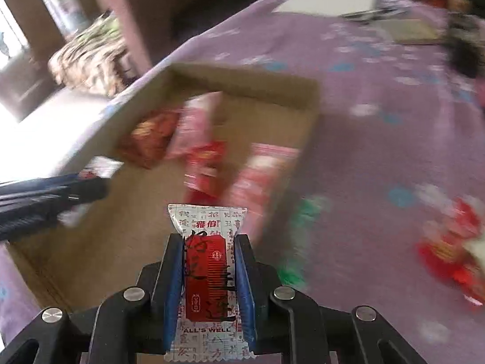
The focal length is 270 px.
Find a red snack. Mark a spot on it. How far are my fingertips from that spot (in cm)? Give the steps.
Where the fingertips would meet: at (208, 246), depth ≈ 12.9 cm
Red snack: at (143, 148), depth ≈ 27.9 cm
Ahead = object depth - fingertip depth = 27.9 - 12.9 = 15.0 cm
Right of the fingertips ≈ -6.6 cm
Down from the fingertips ≈ -6.0 cm
Distance = √(ahead² + right² + down²) = √(15.0² + (-6.6)² + (-6.0)²) = 17.5 cm
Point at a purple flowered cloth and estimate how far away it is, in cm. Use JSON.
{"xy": [402, 131], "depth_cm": 21.7}
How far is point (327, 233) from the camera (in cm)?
18.7
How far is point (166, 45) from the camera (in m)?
1.36
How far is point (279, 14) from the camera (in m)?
0.45
